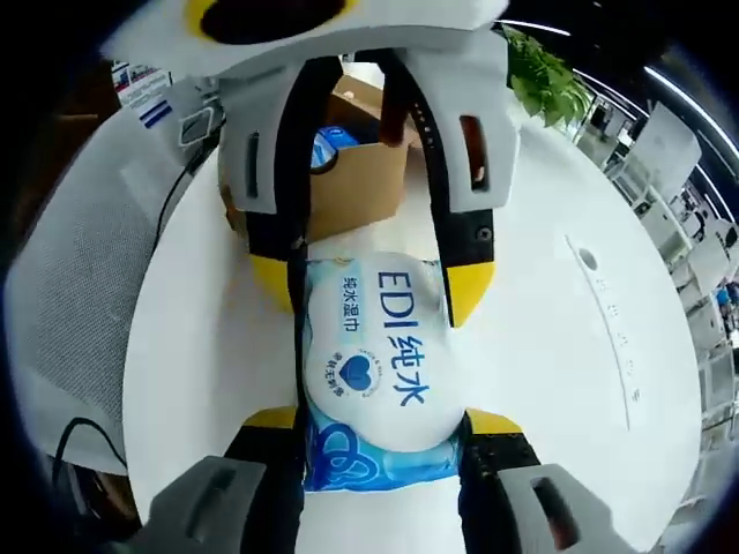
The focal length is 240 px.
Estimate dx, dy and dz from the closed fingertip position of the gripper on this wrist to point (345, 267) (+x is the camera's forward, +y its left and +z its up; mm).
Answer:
(9, 32, 73)

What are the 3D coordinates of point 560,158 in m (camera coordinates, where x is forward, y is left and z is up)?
(0.465, -0.502, 0.391)

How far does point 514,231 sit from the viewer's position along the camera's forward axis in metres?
0.265

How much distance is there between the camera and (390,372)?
0.106 m

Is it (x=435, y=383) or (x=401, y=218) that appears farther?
(x=401, y=218)

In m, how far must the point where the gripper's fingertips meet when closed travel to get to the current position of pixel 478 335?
0.101

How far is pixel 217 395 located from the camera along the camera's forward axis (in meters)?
0.148

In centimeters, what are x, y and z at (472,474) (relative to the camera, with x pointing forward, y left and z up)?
(6.0, -3.0, -5.8)

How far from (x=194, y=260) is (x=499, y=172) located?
0.276m

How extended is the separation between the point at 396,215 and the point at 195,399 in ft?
0.862

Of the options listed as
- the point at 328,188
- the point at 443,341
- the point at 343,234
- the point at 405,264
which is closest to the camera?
the point at 443,341

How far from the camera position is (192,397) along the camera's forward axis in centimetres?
14.2

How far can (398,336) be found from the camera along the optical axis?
11.6 centimetres

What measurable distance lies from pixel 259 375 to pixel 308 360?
0.278ft

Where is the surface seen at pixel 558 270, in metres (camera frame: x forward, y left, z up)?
(0.245, -0.219, 0.033)

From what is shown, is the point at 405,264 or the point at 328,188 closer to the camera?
the point at 405,264

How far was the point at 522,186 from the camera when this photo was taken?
1.070 feet

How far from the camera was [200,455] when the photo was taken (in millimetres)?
121

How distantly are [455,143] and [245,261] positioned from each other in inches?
8.37

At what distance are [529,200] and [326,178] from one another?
0.313 meters

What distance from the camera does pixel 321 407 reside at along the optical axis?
0.323 feet

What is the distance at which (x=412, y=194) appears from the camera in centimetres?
27.2

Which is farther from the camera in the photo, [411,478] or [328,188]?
[328,188]

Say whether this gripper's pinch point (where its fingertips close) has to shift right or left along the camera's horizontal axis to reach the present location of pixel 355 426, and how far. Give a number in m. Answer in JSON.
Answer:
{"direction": "left", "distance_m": 0.023}

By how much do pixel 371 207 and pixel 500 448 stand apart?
21.2cm

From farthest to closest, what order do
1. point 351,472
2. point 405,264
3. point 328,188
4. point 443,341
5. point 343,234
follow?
point 343,234 > point 328,188 > point 405,264 > point 443,341 > point 351,472

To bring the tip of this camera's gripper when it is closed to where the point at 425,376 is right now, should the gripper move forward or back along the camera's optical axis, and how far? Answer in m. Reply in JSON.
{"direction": "back", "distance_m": 0.021}
